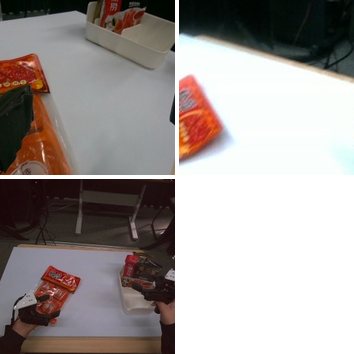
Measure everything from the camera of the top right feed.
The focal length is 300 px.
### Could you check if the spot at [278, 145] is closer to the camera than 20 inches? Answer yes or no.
Yes.

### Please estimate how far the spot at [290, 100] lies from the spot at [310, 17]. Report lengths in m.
Roughly 1.253 metres.

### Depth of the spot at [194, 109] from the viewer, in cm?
Roughly 46.9 centimetres.

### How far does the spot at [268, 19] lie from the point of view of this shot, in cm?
Roughly 161.5 centimetres.

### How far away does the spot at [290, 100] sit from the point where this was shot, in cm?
Roughly 49.8 centimetres.

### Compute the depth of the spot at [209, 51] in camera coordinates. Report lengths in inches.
Roughly 26.2 inches.

